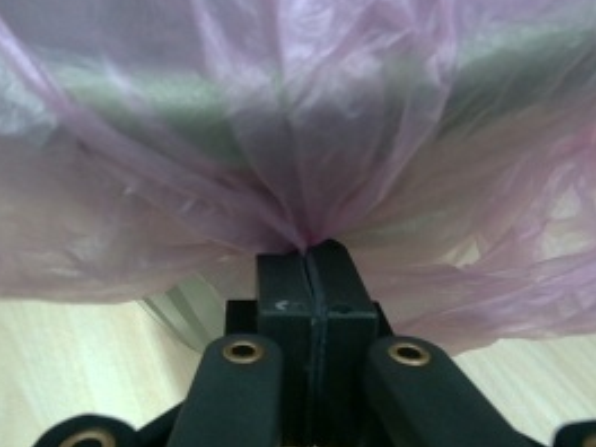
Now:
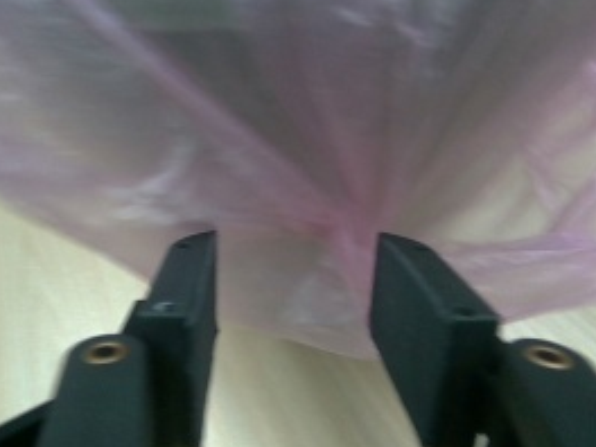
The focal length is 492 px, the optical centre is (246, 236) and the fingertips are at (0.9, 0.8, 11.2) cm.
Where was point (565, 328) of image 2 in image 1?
[530, 368]
